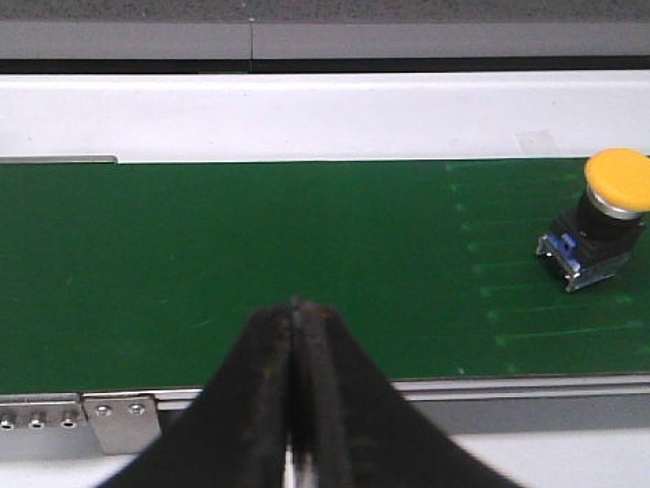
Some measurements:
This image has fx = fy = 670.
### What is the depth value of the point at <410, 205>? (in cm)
40.5 cm

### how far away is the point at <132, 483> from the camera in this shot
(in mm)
67 mm

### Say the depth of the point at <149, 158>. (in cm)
50.1 cm

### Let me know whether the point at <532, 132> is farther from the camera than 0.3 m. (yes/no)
yes

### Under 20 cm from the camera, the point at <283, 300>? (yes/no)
no

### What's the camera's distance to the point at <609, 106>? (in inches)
22.7 in

